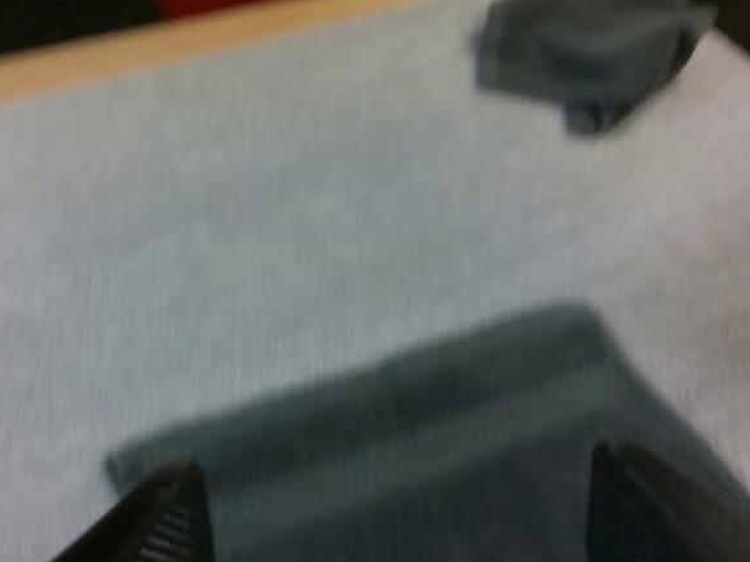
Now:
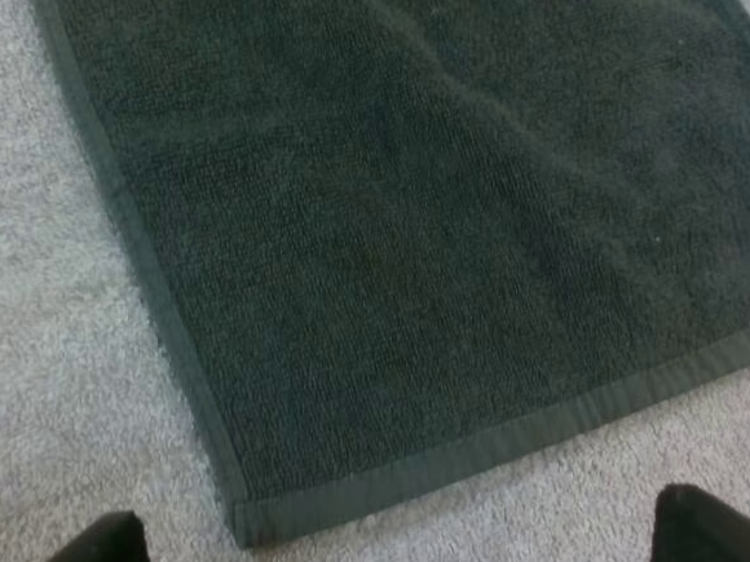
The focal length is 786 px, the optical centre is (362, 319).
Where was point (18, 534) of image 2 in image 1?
out of view
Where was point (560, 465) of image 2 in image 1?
out of view
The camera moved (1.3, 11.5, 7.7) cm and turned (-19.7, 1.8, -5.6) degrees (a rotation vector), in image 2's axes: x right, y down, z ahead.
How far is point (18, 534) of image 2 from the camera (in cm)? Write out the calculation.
In image 1: out of view, so can't triangulate
Depth ≈ 23.2 cm
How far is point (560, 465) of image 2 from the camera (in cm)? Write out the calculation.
In image 1: out of view, so can't triangulate
Depth ≈ 27.4 cm
